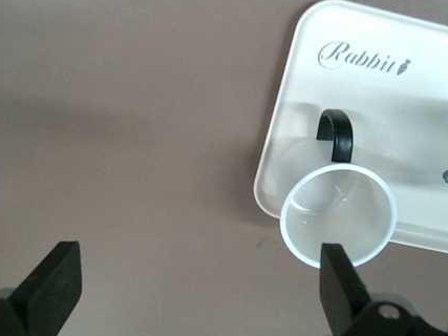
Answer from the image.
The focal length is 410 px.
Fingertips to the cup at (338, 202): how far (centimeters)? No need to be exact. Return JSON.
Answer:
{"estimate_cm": 28}
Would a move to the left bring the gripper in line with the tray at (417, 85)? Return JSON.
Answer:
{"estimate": false}
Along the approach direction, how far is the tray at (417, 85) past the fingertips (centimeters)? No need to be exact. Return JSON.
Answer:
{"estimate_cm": 23}
